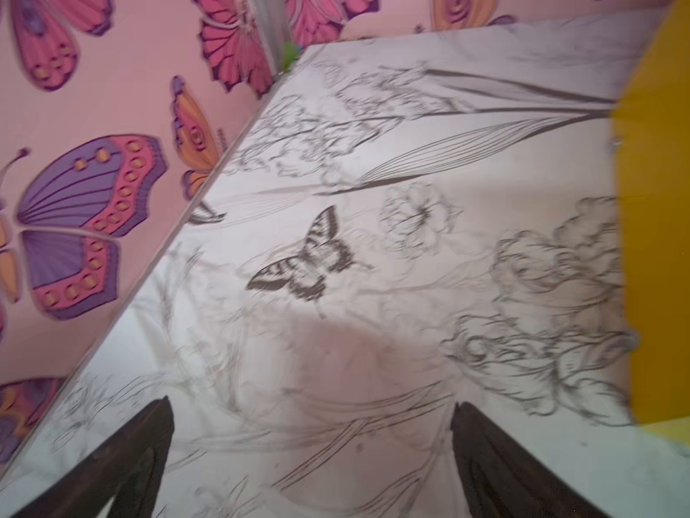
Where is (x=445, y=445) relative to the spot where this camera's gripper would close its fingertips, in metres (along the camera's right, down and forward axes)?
(0.059, 0.034, 0.053)

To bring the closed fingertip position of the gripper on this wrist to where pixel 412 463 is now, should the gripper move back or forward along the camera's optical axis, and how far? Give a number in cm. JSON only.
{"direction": "forward", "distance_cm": 5.1}

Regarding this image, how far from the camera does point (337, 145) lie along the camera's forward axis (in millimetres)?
276

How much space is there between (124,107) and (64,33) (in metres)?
0.061

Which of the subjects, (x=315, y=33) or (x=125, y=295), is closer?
(x=125, y=295)

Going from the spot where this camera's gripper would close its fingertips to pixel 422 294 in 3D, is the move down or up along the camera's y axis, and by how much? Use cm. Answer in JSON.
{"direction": "up", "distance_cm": 2.9}

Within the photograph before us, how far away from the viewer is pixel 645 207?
168 millimetres

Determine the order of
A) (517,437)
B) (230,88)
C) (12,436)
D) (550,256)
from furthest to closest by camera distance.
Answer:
(230,88)
(12,436)
(550,256)
(517,437)

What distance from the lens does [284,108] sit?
1.077ft

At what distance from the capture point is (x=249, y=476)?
0.151m

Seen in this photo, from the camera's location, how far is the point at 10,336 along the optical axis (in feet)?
0.663

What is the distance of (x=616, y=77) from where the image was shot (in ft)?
0.828

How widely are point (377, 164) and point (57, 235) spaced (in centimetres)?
27.9

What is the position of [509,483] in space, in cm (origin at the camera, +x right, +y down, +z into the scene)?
(3.8, 4.9, 7.4)

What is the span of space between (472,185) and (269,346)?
0.586ft

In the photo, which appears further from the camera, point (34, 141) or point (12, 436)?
point (12, 436)

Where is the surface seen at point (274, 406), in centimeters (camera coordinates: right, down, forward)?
(-4.2, 8.0, 16.6)

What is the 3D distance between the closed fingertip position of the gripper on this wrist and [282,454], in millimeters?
80

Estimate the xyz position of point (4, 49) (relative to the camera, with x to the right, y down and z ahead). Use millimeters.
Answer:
(-237, -137, 170)

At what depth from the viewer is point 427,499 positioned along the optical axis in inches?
5.42

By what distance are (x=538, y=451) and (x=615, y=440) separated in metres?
0.030

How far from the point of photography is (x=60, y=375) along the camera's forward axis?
0.789ft

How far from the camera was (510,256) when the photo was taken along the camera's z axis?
0.625ft

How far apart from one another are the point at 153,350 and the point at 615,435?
0.259 metres

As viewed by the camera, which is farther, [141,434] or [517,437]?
[517,437]

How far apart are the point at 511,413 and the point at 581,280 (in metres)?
0.081

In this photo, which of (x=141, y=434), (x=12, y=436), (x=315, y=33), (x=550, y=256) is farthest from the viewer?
(x=315, y=33)
